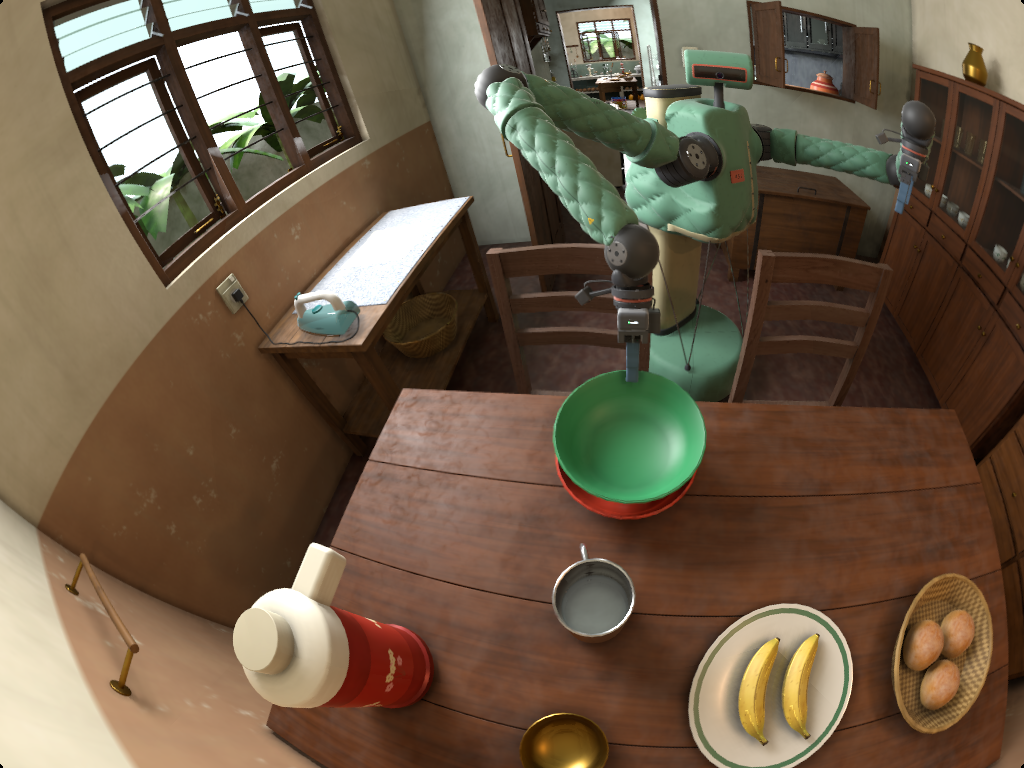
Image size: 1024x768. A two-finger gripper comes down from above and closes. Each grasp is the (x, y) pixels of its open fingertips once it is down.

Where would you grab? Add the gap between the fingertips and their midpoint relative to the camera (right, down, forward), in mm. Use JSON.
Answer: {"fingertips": [[724, 701], [774, 673]], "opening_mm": 88, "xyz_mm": [343, 437, 353]}

